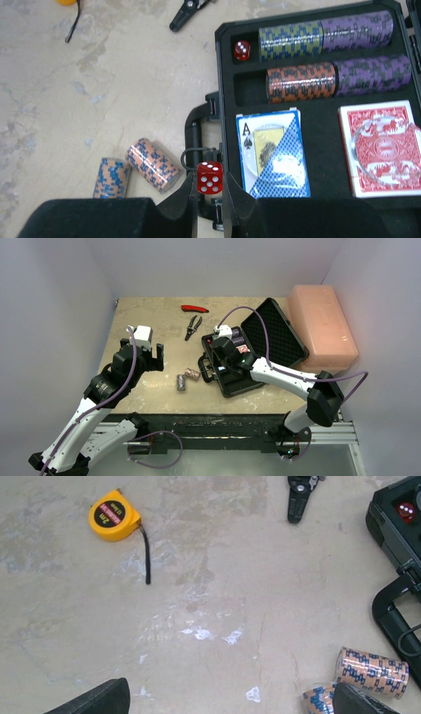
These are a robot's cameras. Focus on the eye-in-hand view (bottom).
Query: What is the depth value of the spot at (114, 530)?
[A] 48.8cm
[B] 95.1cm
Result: [A]
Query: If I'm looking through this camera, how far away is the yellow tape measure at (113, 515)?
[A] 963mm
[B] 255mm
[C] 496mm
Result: [C]
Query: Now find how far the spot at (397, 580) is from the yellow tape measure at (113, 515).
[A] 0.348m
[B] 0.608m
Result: [A]
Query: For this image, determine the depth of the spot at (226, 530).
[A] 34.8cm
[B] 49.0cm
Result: [B]
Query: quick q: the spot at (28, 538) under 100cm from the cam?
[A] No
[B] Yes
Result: [B]
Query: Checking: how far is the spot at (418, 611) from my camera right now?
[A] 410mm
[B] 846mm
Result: [A]
